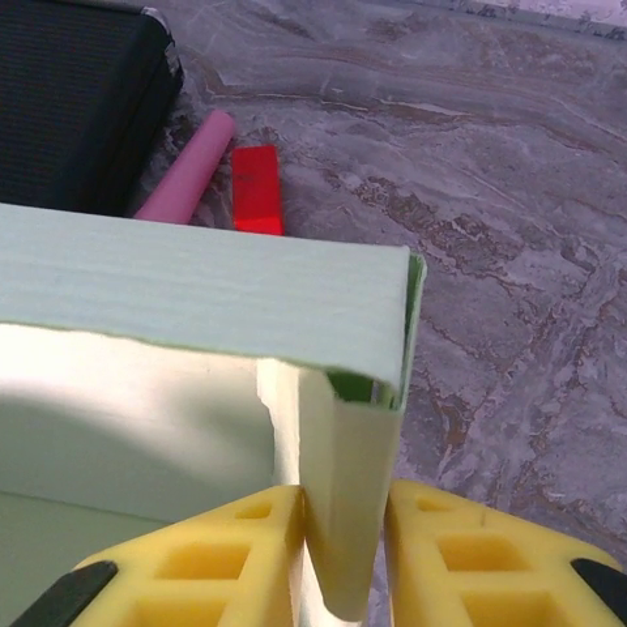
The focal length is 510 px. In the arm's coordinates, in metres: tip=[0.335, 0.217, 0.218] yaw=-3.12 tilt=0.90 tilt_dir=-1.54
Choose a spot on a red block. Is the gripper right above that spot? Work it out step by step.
Red block: at (256, 201)
Going straight down, the gripper lands at: (344, 507)
Error right in the picture ≈ -0.053 m
Error up in the picture ≈ 0.199 m
Picture right, in the arm's axes = (cos(yaw), sin(yaw)) = (cos(-3.12), sin(-3.12)) = (-1.000, -0.022)
Picture up, in the arm's axes = (-sin(yaw), cos(yaw)) = (0.022, -1.000)
Move = error right × picture right + error up × picture up = -0.053 × (-1.000, -0.022) + 0.199 × (0.022, -1.000) = (0.057, -0.198) m
Goal = tip + move = (0.335, 0.217) + (0.057, -0.198) = (0.392, 0.019) m
Length of the move = √(0.057² + (-0.198)²) = 0.206 m
Lined up (within 0.02 m)? 0.206 ≥ 0.02, so no
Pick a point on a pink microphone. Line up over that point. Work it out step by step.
Pink microphone: at (173, 203)
Going straight down, the gripper lands at: (344, 507)
Error right in the picture ≈ -0.107 m
Error up in the picture ≈ 0.199 m
Picture right, in the arm's axes = (cos(yaw), sin(yaw)) = (cos(-3.12), sin(-3.12)) = (-1.000, -0.022)
Picture up, in the arm's axes = (-sin(yaw), cos(yaw)) = (0.022, -1.000)
Move = error right × picture right + error up × picture up = -0.107 × (-1.000, -0.022) + 0.199 × (0.022, -1.000) = (0.111, -0.197) m
Goal = tip + move = (0.335, 0.217) + (0.111, -0.197) = (0.446, 0.020) m
Length of the move = √(0.111² + (-0.197)²) = 0.226 m
Lined up before moving (within 0.02 m)? 0.226 ≥ 0.02, so no
